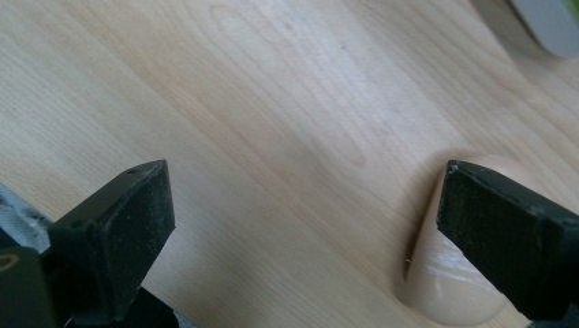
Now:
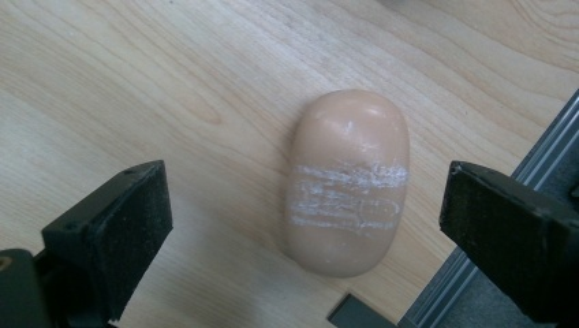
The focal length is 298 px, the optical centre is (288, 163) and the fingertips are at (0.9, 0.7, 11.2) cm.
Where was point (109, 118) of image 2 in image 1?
[262, 146]
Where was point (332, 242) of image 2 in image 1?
[463, 296]
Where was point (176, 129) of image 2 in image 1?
[322, 165]
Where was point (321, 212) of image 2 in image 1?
[458, 266]
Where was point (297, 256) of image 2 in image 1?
[420, 303]
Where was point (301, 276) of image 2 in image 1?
[406, 321]
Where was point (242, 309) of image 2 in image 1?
out of view
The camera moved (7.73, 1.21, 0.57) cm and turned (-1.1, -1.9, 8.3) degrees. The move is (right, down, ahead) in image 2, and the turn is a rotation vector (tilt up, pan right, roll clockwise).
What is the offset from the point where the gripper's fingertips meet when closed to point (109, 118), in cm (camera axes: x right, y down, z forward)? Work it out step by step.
Match in image 1: (262, 146)
Lens distortion: small
With the camera's turn undone = (262, 146) rotated by (1.1, 1.9, -8.3) degrees = (269, 144)
Disparity in x = 269 − 109 = 160 px
Pixels from centre = 269 − 288 = -19 px
Depth = (focal length × move right − pixels from centre × move ahead) ÷ disparity = (298 × 7.73 − (-19) × 0.57) ÷ 160 = (2303.54 − (-10.83)) ÷ 160 = 2314.37 ÷ 160 = 14.5 cm
Right of the camera = (x − centre x) × depth ÷ focal length = (109 − 288) × 14.5 ÷ 298 = -8.7 cm
Down from the camera = (y − centre y) × depth ÷ focal length = (118 − 163) × 14.5 ÷ 298 = -2.2 cm
Offset = (right, down, depth) − fingertips = (-8.7, -2.2, 14.5) − (0.9, 0.7, 11.2) = (-9.6, -2.9, 3.3) cm
Between the fingers? no
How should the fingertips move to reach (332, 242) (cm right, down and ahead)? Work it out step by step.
Match in image 1: (463, 296)
Lens distortion: small
With the camera's turn undone = (463, 296) rotated by (1.1, 1.9, -8.3) degrees = (492, 264)
Disparity in x = 492 − 332 = 160 px
Pixels from centre = 492 − 288 = 204 px
Depth = (focal length × move right − pixels from centre × move ahead) ÷ disparity = (298 × 7.73 − 204 × 0.57) ÷ 160 = (2303.54 − 116.28) ÷ 160 = 2187.26 ÷ 160 = 13.7 cm
Right of the camera = (x − centre x) × depth ÷ focal length = (332 − 288) × 13.7 ÷ 298 = 2.0 cm
Down from the camera = (y − centre y) × depth ÷ focal length = (242 − 163) × 13.7 ÷ 298 = 3.6 cm
Offset = (right, down, depth) − fingertips = (2.0, 3.6, 13.7) − (0.9, 0.7, 11.2) = (1.1, 2.9, 2.5) cm
Between the fingers? no
